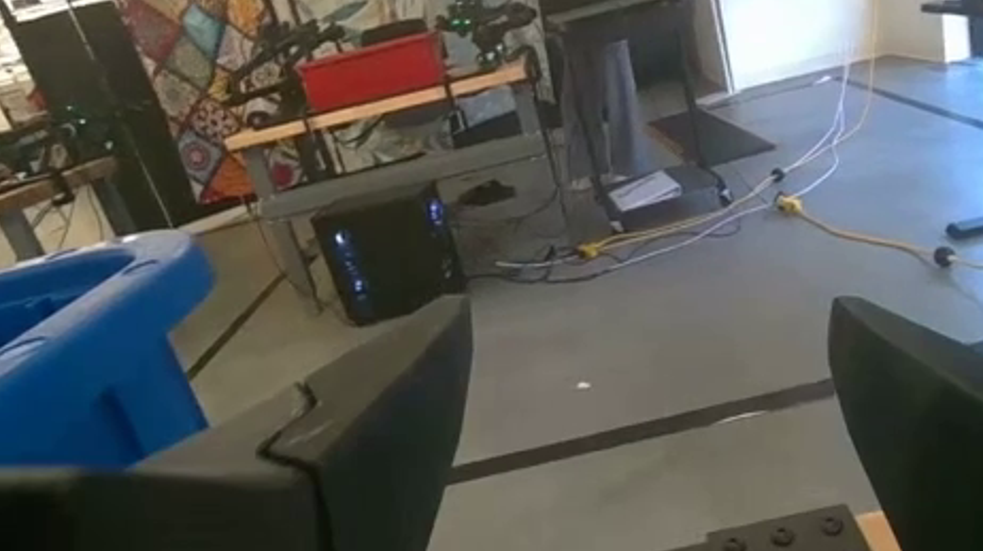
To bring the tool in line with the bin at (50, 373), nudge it left.
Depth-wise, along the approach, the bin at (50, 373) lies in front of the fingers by 1.3 in.
